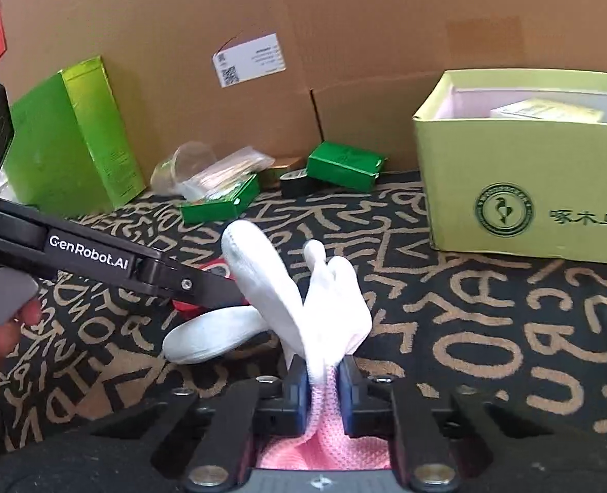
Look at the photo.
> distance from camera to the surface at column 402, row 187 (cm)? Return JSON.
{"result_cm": 34}
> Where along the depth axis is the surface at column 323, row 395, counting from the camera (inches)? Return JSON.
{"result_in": 4}
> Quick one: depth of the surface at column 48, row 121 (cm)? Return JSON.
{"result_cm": 42}
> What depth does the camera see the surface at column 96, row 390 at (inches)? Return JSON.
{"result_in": 8}
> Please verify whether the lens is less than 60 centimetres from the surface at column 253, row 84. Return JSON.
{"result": true}
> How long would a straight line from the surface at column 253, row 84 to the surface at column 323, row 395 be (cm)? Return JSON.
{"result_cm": 35}
